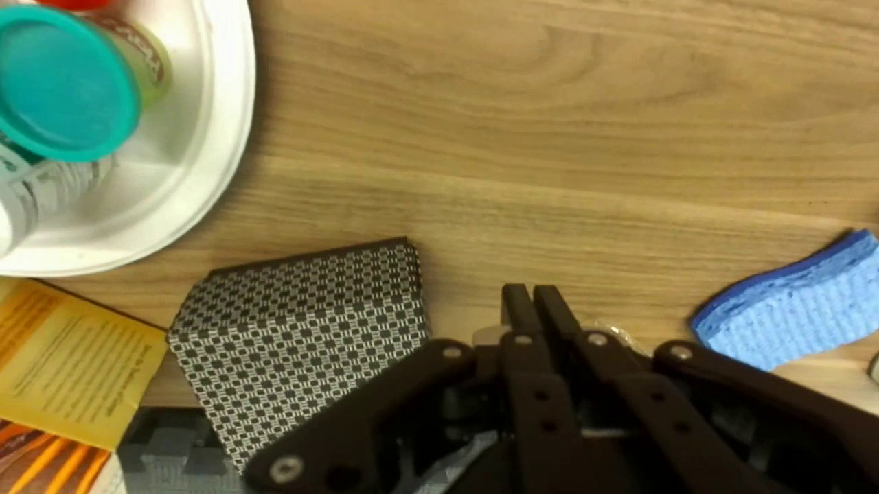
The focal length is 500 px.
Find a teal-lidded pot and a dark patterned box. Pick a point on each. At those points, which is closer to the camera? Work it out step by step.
Teal-lidded pot: pixel (66, 86), depth ≈ 17.1 cm
Dark patterned box: pixel (310, 329), depth ≈ 22.4 cm
Comparison: 17.1 < 22.4
Closer to the camera: teal-lidded pot
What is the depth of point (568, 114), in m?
0.254
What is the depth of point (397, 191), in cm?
26.3
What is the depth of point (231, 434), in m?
0.250
